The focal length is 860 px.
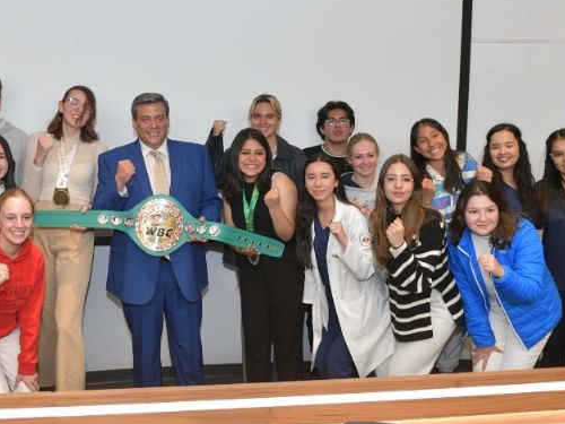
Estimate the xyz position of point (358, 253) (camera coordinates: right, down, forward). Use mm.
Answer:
(365, 203, 4194)

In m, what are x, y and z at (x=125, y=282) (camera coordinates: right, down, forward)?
(-0.85, 0.38, 4.61)

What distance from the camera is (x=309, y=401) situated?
291 cm

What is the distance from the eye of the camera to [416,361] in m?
4.25

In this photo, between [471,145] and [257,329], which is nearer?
[257,329]

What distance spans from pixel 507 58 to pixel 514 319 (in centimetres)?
265

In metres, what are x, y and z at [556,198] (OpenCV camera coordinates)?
(1.46, -0.07, 4.79)

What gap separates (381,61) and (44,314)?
2825mm

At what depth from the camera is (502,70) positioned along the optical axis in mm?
6179

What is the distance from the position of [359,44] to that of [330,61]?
0.24 m

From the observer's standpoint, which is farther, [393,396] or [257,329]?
[257,329]

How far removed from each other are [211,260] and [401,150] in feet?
4.97

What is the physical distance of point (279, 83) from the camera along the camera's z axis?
19.0 feet

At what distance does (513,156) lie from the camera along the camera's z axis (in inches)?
188

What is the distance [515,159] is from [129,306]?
7.39ft

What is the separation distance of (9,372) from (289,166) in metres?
2.04

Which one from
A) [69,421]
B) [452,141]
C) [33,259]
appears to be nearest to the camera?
[69,421]

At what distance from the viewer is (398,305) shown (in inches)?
165

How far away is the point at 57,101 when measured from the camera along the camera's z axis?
5.43 metres

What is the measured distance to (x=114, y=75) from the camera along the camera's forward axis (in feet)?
18.1

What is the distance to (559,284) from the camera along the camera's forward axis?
4783mm

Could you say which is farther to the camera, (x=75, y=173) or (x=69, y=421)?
(x=75, y=173)

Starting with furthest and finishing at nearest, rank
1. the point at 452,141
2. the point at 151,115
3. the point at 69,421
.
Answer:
the point at 452,141, the point at 151,115, the point at 69,421
